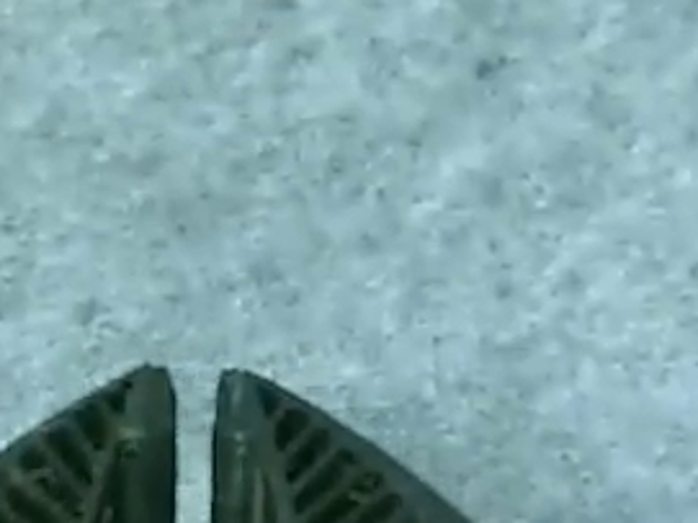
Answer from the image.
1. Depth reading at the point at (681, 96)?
0.138 m
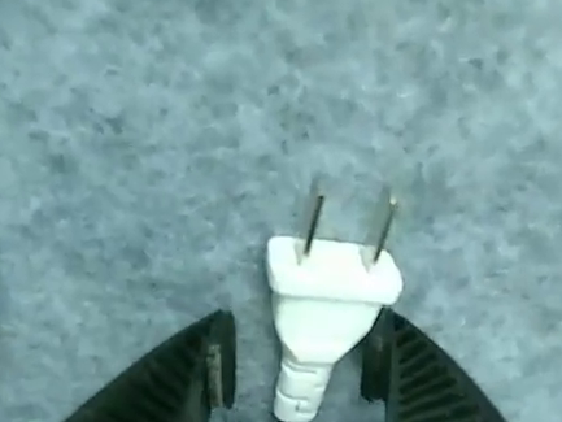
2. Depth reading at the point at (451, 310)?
0.112 m
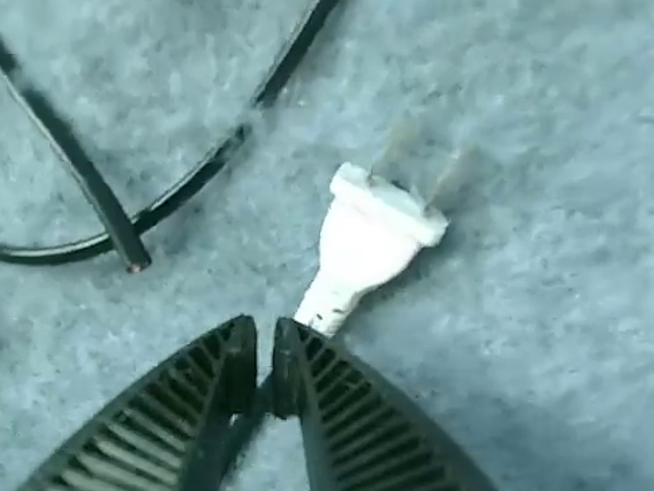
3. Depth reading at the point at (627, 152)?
0.114 m
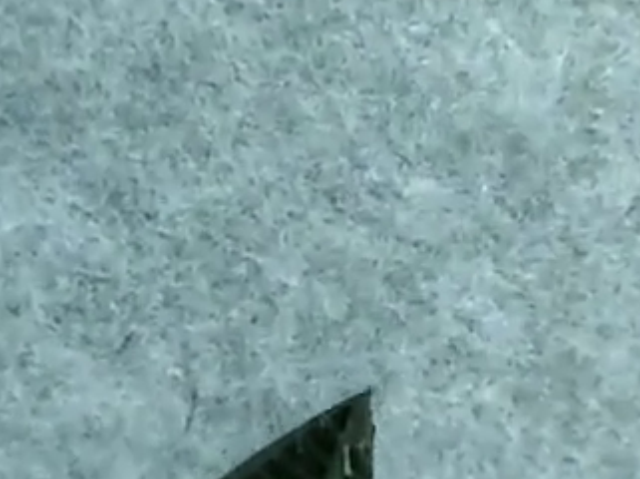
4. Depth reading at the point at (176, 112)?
0.125 m
